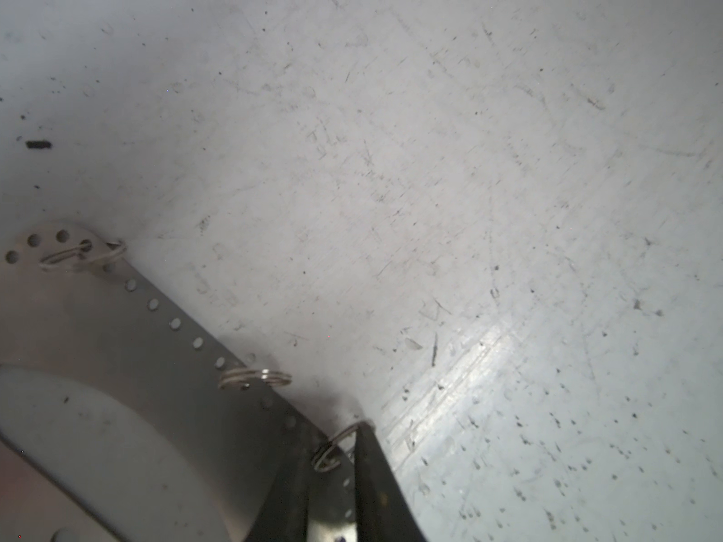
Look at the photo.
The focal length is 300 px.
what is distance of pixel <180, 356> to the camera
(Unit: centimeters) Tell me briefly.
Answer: I'd say 10.1 centimeters.
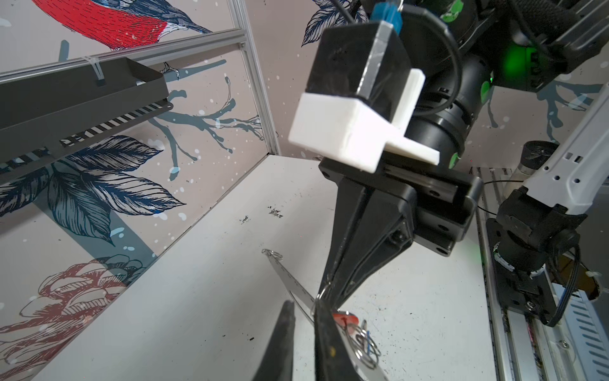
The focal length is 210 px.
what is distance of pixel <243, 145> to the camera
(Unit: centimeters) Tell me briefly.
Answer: I'd say 83.3 centimeters.
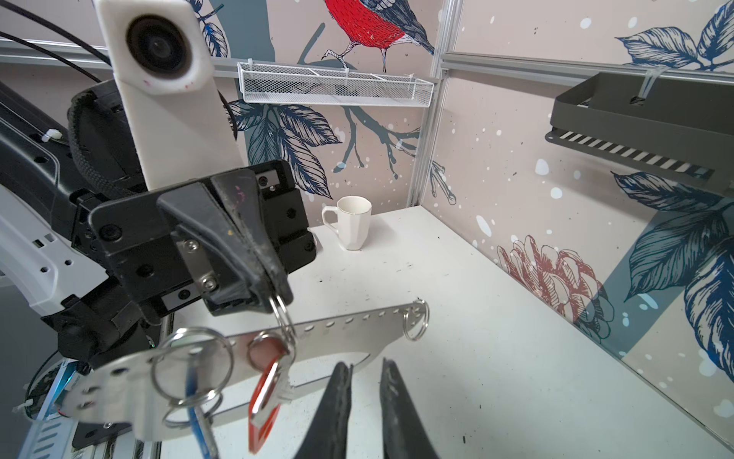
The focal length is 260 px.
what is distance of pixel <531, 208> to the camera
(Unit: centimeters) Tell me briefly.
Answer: I'd say 61.2 centimeters.
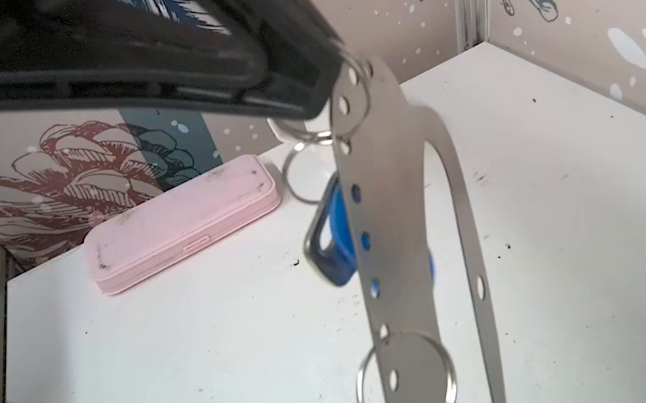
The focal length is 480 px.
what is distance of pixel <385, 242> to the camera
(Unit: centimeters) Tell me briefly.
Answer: I'd say 11.1 centimeters.
